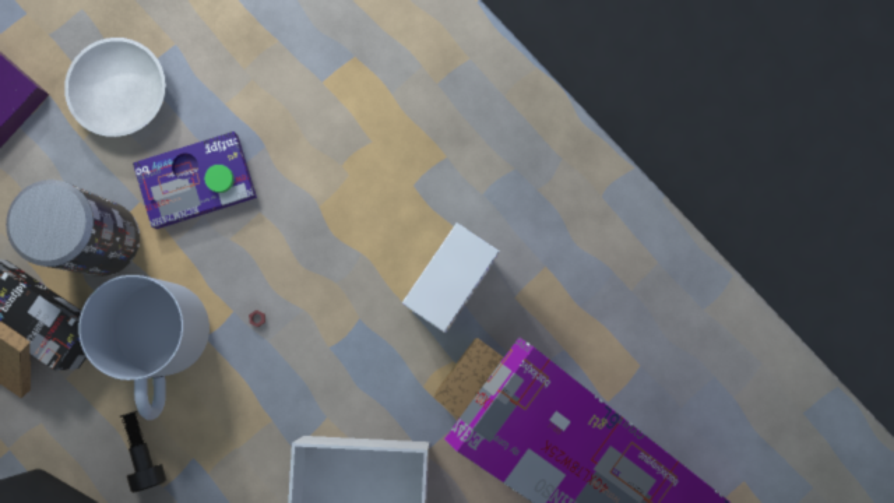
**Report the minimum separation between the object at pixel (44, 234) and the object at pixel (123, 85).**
Around 5.3 cm

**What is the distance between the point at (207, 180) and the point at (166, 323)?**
Around 12.8 cm

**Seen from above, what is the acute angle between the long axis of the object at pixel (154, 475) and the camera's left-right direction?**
Around 73 deg

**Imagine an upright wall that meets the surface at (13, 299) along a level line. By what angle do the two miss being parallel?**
Around 90 deg

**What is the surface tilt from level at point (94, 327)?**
Around 90 deg

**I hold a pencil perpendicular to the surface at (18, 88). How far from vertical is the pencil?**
Around 0 deg

